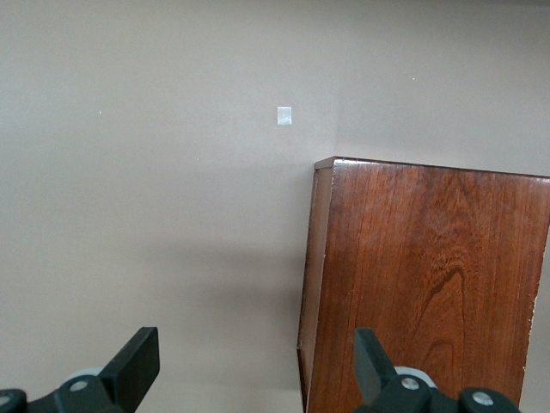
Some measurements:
Between the surface at <184, 59> and the surface at <403, 298>, how far is it? -> 49.4cm
Which of the surface at <403, 298> and the surface at <333, 88> is the camera farther from? -> The surface at <333, 88>
Report the depth value at the surface at <356, 308>. -> 38.5cm
What's the camera depth reading for the surface at <180, 73>? -> 55.6cm
how far between the surface at <333, 88> and the surface at <143, 157> -> 34.5cm
Can you tell if the surface at <493, 216> is closer to the camera than the surface at <143, 157>? -> Yes
